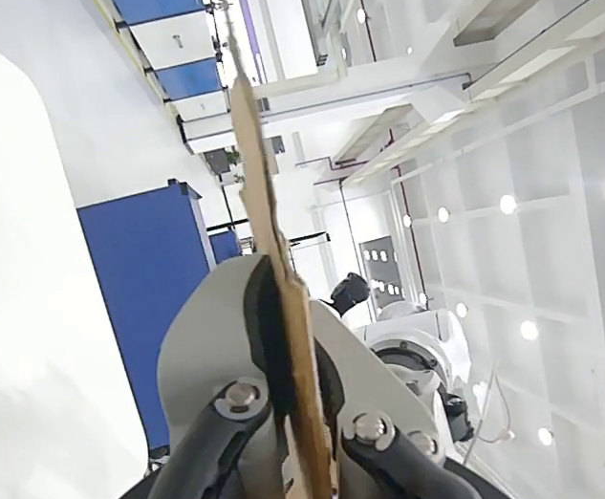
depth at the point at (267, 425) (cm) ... 8.8
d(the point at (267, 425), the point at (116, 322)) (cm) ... 110.2
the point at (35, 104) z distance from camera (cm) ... 66.7
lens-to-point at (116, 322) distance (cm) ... 109.0
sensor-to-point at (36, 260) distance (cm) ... 53.9
